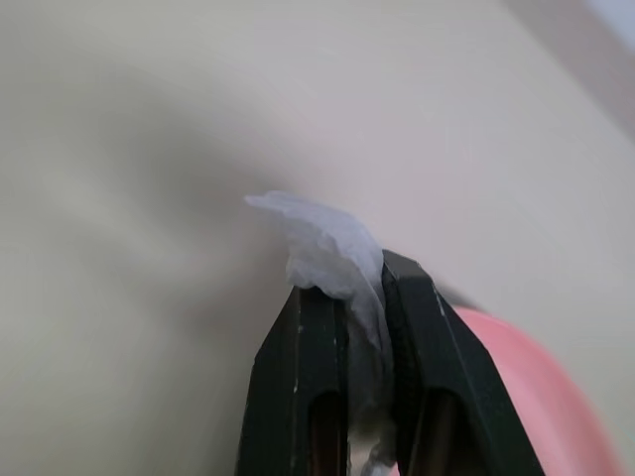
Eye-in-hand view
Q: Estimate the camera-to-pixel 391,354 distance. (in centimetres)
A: The depth is 6.8 centimetres.
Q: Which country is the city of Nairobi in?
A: Nairobi is in Kenya.
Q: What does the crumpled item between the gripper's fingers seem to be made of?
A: Thin paper or tissue.
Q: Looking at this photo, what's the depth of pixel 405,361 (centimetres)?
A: Looks like 6.2 centimetres.
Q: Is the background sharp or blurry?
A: It's blurry.
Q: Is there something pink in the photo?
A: Yes, at the lower right.
